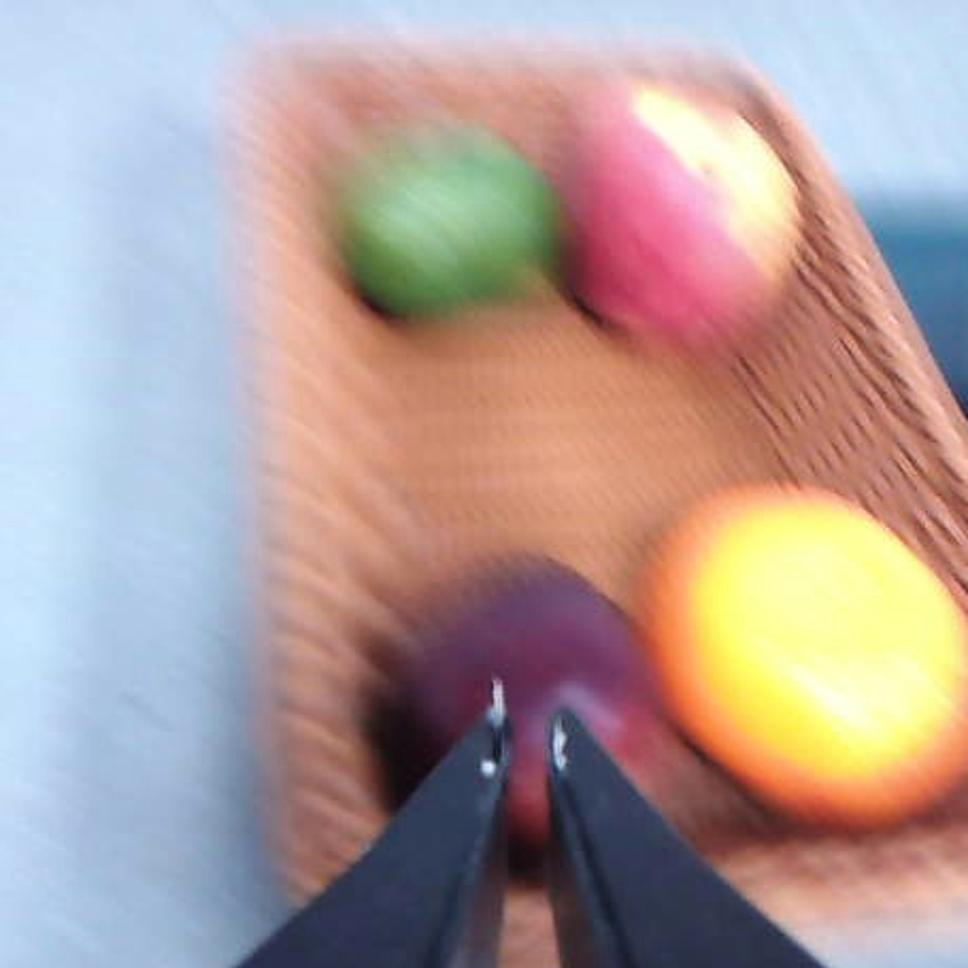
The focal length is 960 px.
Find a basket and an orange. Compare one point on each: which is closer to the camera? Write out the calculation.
Basket: pixel (430, 447), depth ~ 32.1 cm
Orange: pixel (818, 658), depth ~ 22.5 cm
Compare the depths: 22.5 < 32.1
Closer: orange
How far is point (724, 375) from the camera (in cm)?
35.9
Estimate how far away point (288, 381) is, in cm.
26.1
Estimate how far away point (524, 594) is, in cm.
22.9
